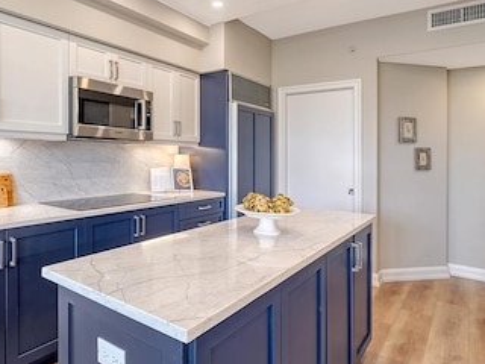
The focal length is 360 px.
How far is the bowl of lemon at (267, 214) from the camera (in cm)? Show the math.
Opposite edges: (236, 210), (297, 210)
Real size ≈ 31.4 cm
Apparent size = 297 - 236 = 61 px
Depth = focal length · real size / apparent size = 360 · 31.4 / 61 = 185.3 cm
